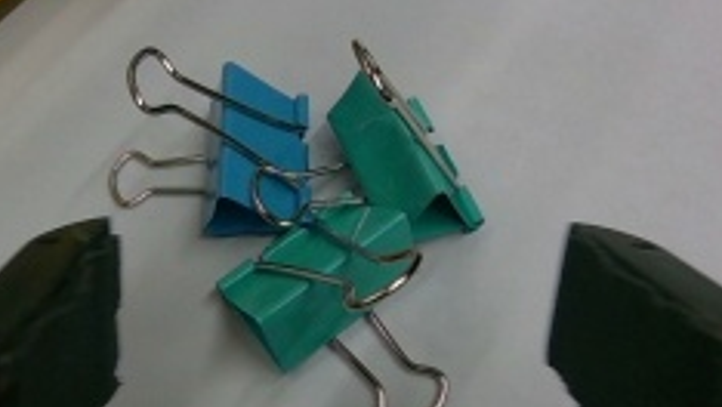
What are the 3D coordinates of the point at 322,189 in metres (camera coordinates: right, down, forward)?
(-0.011, -0.004, 0.181)

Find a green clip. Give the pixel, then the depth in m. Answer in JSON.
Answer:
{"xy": [399, 158], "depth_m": 0.161}

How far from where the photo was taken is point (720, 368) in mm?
73

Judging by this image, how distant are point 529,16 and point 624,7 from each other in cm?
2.9

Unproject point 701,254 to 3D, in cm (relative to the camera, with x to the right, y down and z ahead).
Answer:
(8.4, 1.3, 17.7)

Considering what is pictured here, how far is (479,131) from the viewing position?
0.193 m

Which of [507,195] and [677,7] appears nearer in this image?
[507,195]

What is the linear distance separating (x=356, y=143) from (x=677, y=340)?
10.2cm

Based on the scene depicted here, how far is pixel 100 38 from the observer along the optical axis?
8.09 inches

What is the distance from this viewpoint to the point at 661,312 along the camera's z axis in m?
0.082

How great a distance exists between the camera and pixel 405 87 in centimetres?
20.0

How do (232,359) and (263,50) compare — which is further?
(263,50)

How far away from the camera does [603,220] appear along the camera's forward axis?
18.1 centimetres

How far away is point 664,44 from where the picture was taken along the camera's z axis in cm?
21.1

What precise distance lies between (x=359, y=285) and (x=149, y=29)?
0.367ft

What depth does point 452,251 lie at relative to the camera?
174 mm

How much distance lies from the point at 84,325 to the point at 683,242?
0.497 ft

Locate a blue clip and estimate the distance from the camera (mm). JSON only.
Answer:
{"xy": [260, 152], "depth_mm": 169}

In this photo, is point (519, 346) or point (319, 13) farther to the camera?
point (319, 13)
